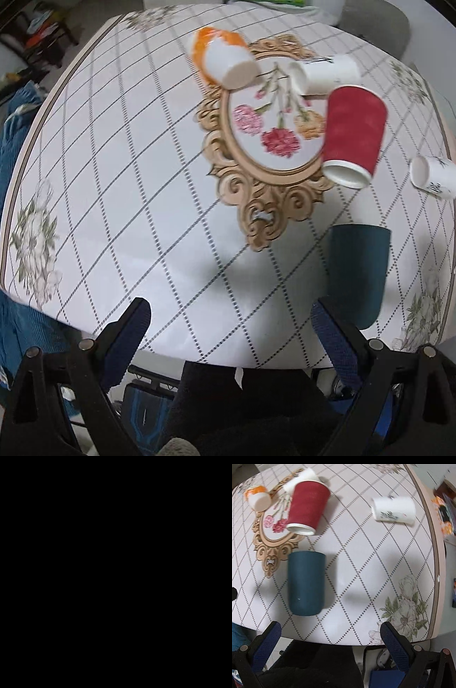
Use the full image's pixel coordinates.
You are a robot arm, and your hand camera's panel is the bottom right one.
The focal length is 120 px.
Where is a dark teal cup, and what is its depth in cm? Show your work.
Pixel: (306, 584)
Endpoints: (305, 616), (306, 550)
Span in pixels = sqrt((306 - 305)^2 + (616 - 550)^2) = 66 px
True span ≈ 10.6 cm
Depth = focal length * true span / span in pixels = 120 * 10.6 / 66 = 19.3 cm
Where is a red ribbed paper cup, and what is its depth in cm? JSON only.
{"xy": [308, 508], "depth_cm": 18.9}
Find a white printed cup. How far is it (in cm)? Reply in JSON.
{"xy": [394, 509], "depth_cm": 17.6}
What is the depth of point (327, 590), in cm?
24.6
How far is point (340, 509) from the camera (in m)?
0.244
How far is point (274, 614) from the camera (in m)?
0.262
